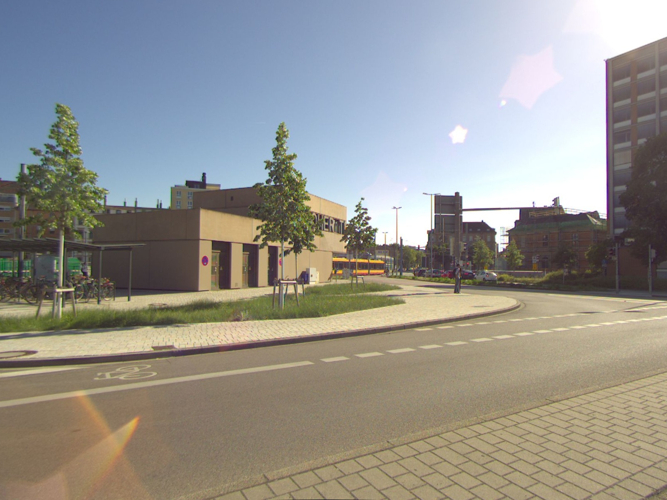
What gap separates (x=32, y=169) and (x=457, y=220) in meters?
22.6

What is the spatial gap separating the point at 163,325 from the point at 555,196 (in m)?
27.9

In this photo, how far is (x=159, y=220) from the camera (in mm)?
24263

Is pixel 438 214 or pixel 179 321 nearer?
pixel 179 321

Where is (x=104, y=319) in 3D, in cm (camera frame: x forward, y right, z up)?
(1072, -602, -176)

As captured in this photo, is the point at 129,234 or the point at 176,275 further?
the point at 129,234

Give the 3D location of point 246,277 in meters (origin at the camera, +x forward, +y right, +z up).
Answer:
(28.10, -5.97, -1.80)

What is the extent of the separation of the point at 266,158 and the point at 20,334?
8223 millimetres

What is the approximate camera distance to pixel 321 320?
34.4ft

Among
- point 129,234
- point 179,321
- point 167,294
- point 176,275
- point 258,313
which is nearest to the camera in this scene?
point 179,321

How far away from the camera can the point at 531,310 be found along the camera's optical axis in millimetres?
13656

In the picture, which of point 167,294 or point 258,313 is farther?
point 167,294

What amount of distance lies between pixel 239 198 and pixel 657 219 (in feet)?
147

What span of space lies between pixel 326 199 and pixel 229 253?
15.5 meters

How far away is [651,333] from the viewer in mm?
8609

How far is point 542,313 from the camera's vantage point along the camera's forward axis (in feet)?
41.3

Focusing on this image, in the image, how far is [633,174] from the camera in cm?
4734

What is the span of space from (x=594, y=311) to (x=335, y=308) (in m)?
8.26

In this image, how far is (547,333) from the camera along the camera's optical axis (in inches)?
338

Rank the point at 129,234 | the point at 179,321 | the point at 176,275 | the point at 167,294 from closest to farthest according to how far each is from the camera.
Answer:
1. the point at 179,321
2. the point at 167,294
3. the point at 176,275
4. the point at 129,234

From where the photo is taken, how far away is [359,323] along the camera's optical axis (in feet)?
31.9

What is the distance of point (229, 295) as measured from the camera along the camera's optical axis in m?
20.7

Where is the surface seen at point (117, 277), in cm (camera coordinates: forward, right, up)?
(2558, -1356, -164)
